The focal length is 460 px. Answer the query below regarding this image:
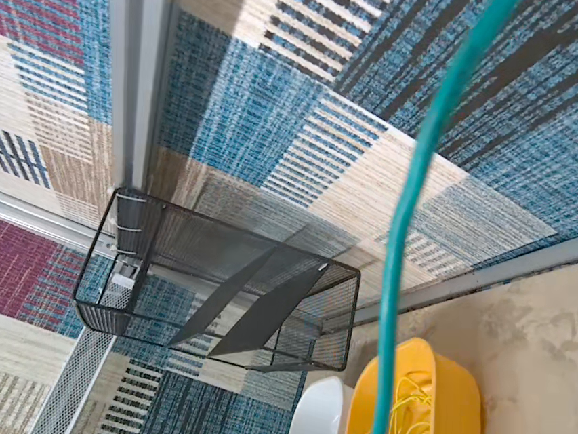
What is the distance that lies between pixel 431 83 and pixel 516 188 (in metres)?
0.13

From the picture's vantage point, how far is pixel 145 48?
309 mm

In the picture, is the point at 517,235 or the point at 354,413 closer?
the point at 517,235

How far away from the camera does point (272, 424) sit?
92.0cm

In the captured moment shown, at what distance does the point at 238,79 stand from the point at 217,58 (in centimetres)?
2.3

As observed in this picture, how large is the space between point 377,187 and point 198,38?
0.698ft

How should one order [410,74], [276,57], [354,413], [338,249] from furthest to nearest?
[338,249], [354,413], [276,57], [410,74]

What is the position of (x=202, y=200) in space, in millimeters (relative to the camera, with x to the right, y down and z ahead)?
(-108, -21, 639)

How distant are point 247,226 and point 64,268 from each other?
40.9cm

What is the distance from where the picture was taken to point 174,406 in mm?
882

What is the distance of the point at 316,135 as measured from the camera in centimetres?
42.7

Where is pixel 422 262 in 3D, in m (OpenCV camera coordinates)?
(0.174, 0.054, 0.566)

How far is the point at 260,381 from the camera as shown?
93.6 centimetres

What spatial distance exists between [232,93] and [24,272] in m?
0.64

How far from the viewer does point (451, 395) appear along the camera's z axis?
15.23 inches

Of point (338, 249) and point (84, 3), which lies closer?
point (84, 3)

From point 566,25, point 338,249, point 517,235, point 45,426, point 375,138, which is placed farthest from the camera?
point 45,426

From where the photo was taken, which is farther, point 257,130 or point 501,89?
point 257,130

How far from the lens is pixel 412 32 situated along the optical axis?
28.9 centimetres

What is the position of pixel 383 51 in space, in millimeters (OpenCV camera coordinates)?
(67, -108, 310)

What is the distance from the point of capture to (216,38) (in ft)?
1.18

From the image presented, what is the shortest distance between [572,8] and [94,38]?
0.36 meters

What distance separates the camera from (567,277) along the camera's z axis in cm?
36.3
